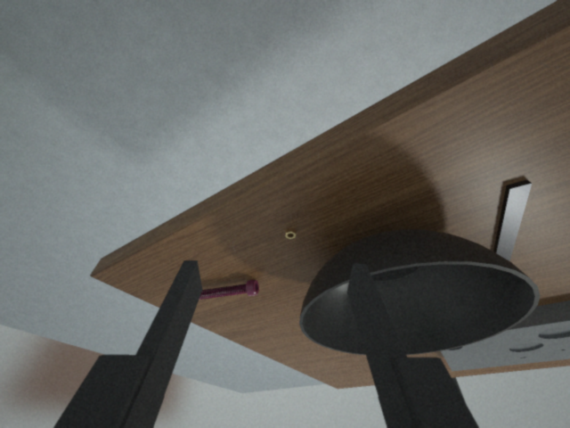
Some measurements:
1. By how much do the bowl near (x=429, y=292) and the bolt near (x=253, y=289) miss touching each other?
70 mm
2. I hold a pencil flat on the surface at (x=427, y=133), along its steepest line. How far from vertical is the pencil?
90 degrees
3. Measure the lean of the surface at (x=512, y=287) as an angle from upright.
21 degrees
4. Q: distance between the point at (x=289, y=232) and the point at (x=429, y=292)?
182 mm
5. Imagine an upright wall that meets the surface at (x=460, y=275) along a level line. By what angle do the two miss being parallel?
43 degrees
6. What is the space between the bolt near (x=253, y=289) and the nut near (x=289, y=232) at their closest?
90 mm
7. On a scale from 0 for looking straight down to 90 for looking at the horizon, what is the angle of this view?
45 degrees
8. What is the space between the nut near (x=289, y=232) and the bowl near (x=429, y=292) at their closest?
37 mm
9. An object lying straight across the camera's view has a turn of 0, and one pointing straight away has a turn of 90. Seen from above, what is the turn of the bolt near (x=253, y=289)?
17 degrees
